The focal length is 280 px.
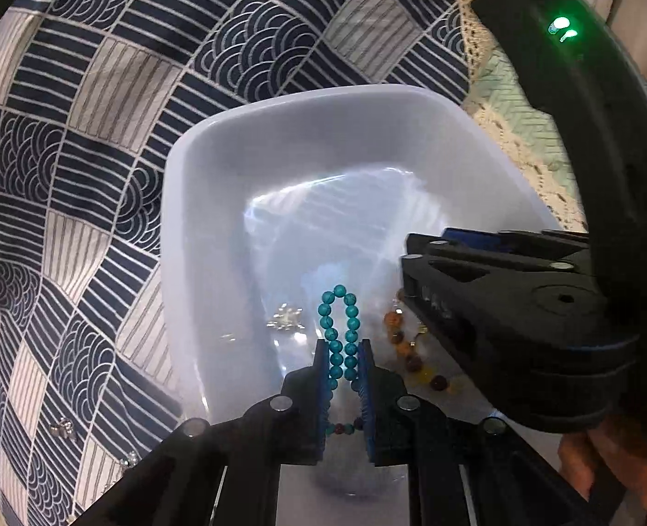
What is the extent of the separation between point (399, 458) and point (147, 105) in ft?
0.795

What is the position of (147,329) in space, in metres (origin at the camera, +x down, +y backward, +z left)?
(0.044, -0.167, 0.123)

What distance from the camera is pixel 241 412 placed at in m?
0.103

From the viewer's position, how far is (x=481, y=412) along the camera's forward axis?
141 mm

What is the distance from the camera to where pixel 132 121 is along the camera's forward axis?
156mm

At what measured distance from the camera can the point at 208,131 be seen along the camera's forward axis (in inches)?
6.50

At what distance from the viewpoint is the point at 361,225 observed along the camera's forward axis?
8.09 inches

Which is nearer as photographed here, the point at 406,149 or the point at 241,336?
the point at 241,336

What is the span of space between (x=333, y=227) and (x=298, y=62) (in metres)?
0.129

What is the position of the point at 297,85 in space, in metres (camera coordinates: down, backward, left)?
(-0.134, -0.184, 0.021)

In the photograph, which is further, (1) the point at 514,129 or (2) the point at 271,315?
(1) the point at 514,129

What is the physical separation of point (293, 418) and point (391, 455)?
1.17 inches

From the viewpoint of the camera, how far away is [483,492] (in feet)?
0.139

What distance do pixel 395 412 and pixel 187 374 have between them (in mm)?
76

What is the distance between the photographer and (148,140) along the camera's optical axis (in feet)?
0.557

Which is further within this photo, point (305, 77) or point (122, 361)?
point (305, 77)

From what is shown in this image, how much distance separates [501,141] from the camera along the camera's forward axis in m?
0.204
